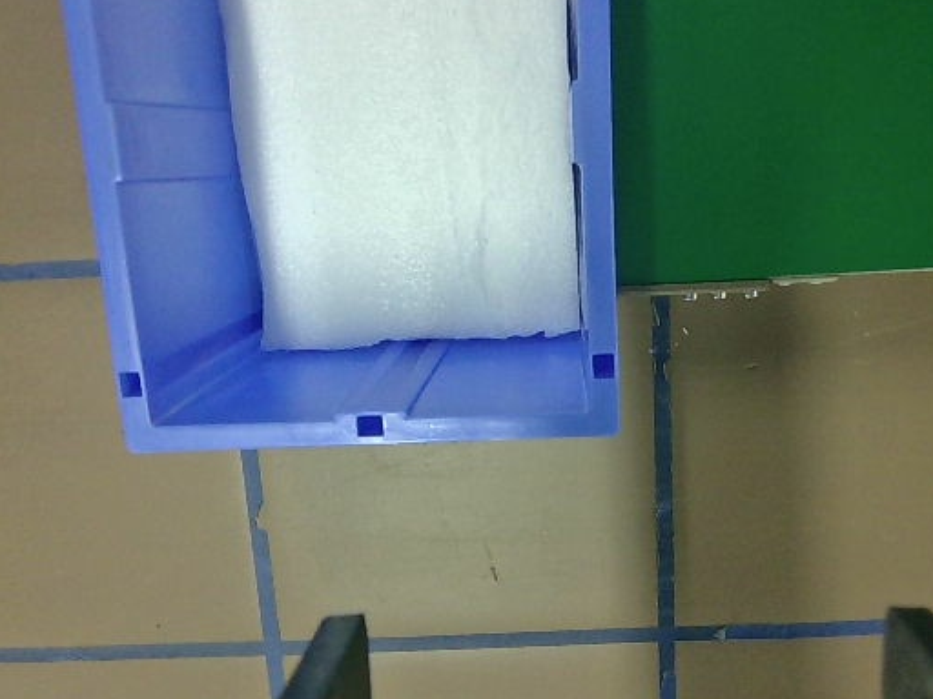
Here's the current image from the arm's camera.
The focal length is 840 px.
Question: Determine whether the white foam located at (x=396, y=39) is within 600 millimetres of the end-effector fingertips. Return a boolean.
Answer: true

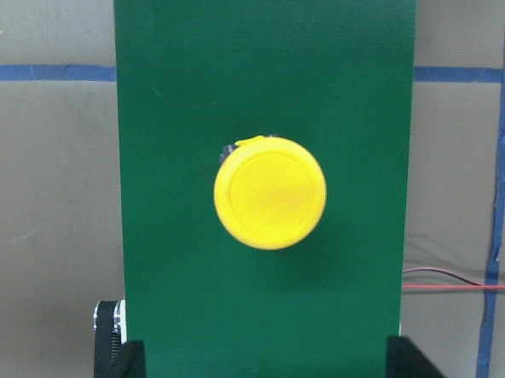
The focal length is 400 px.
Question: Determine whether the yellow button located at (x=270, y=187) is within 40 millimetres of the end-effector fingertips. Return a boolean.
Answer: false

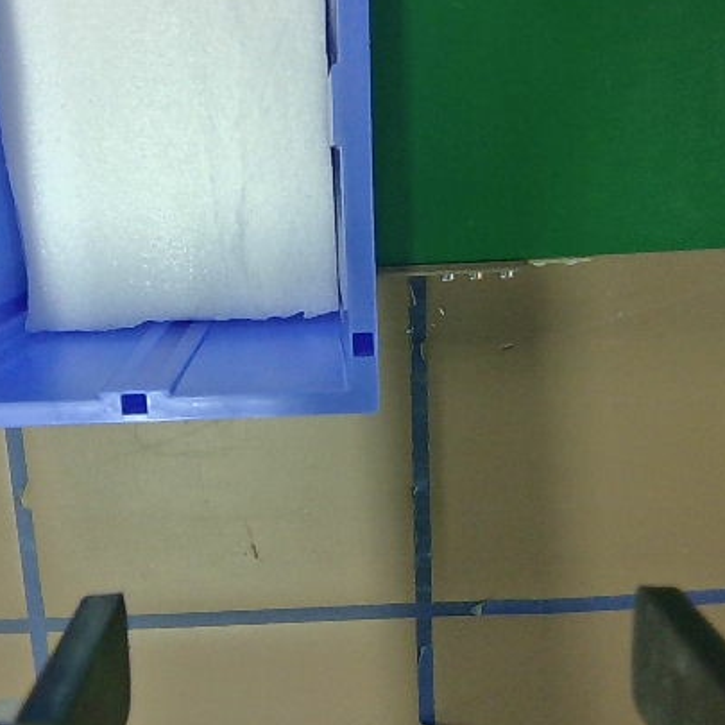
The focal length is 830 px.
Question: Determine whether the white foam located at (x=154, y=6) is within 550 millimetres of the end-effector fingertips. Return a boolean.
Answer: true

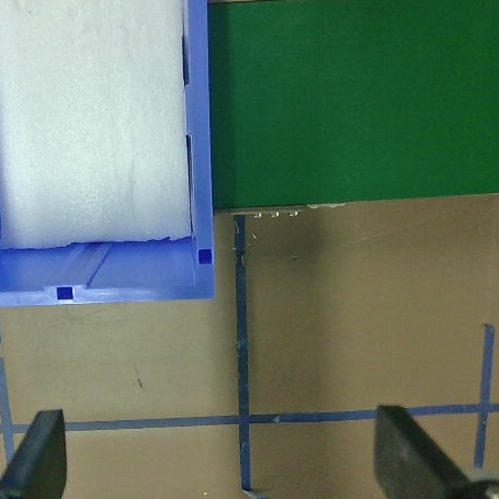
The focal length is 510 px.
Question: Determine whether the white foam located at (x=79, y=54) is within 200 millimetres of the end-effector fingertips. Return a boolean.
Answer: false

